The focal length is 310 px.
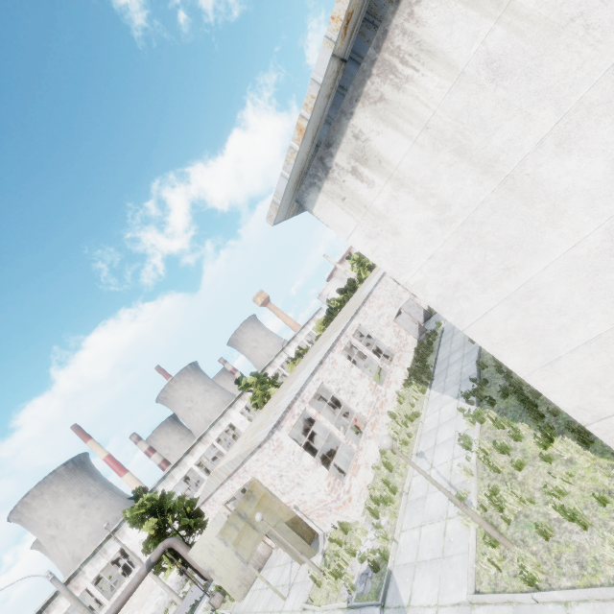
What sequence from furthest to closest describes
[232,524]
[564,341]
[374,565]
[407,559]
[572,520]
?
[232,524]
[374,565]
[407,559]
[572,520]
[564,341]

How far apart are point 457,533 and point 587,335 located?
623 centimetres

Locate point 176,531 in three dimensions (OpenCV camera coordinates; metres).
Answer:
(-9.67, 16.61, 22.67)

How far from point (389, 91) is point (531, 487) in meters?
8.69

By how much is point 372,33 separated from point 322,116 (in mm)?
1217

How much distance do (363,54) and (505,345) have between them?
5251mm

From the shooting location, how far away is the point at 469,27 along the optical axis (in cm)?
388

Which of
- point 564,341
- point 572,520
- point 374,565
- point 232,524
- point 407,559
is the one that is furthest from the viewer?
point 232,524

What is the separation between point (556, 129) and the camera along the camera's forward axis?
12.9 feet

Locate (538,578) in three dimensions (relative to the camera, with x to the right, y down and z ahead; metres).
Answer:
(4.22, 4.93, 5.59)

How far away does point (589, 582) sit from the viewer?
502cm

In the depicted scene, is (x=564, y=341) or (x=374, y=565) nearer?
(x=564, y=341)

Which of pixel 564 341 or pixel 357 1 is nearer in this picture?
pixel 357 1

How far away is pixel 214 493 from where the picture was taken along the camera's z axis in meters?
18.3

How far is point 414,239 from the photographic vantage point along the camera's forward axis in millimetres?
5348

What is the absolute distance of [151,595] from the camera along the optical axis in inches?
1249

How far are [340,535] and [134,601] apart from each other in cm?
3296

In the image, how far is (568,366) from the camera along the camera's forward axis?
5.14 meters

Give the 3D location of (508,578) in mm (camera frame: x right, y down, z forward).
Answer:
(4011, 5402, 6098)

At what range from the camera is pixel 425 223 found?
16.9 feet

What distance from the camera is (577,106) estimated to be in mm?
3768

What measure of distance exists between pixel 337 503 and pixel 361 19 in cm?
1465

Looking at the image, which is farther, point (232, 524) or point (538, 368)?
point (232, 524)
